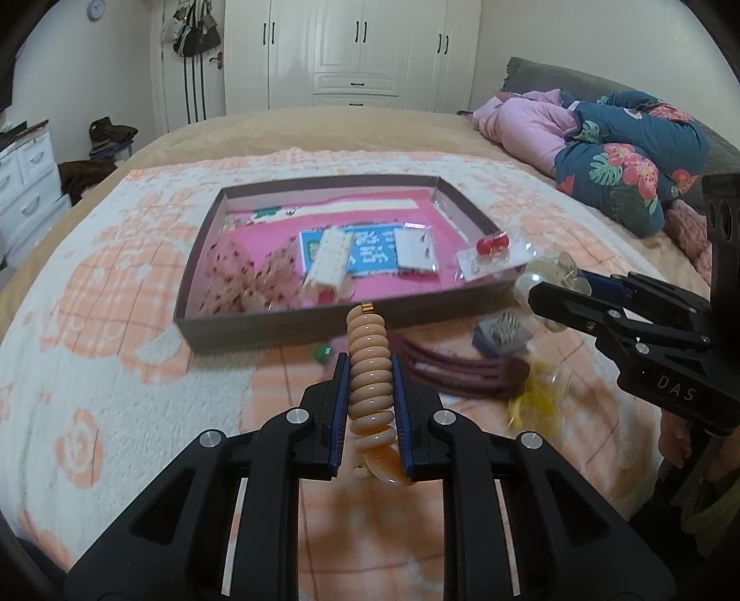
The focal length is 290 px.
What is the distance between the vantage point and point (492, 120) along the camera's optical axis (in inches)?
34.02

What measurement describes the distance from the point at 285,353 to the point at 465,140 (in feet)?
3.21

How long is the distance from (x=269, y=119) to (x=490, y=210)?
1.02 m

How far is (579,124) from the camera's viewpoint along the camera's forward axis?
1.732 feet

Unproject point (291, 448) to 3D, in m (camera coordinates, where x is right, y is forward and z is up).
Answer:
(-0.021, 0.067, -0.041)

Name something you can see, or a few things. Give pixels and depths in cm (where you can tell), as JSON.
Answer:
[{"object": "coil hair tie", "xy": [370, 364]}, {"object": "box", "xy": [278, 330], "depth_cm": 18.4}]

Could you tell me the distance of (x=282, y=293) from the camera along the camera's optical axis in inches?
7.90

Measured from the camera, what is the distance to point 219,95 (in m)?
2.08

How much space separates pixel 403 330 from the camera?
0.22 metres

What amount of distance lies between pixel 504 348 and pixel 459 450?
0.15 meters

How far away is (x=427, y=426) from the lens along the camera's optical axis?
7.7 cm

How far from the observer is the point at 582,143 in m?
0.55

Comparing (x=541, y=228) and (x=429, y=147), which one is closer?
(x=541, y=228)

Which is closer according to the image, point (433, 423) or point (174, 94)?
point (433, 423)

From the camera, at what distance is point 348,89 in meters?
2.07

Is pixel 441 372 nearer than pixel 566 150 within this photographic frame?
Yes

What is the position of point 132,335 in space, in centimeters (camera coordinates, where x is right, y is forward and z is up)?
(-20.3, 17.9, -3.5)

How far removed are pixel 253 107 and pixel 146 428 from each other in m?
2.66
